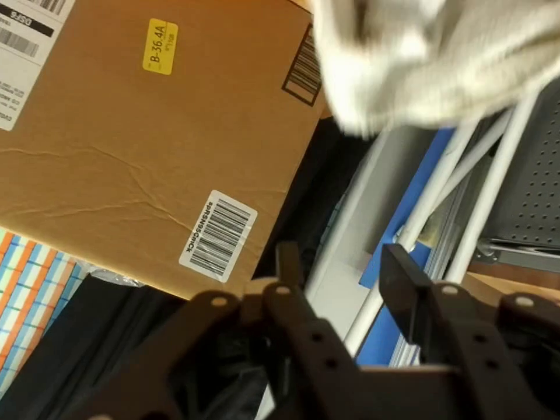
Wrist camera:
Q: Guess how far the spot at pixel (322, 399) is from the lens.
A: 7.5 cm.
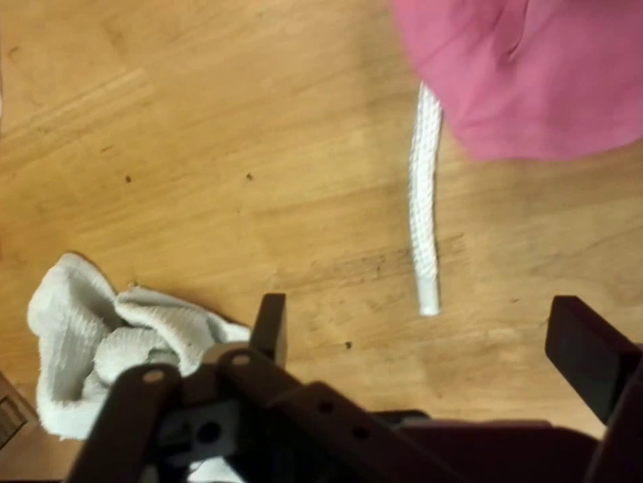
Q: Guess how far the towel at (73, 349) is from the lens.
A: 36.8 cm.
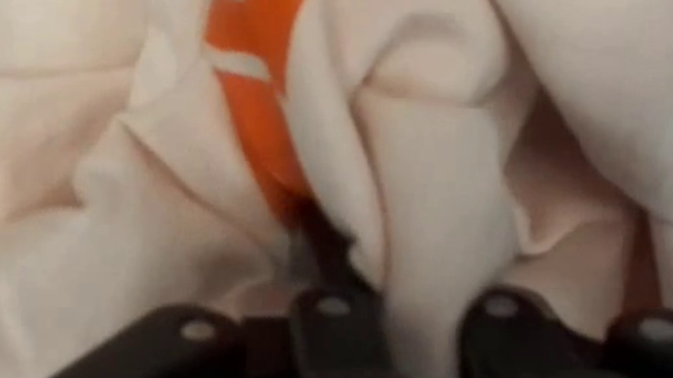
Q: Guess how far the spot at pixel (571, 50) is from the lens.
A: 13.8 cm.
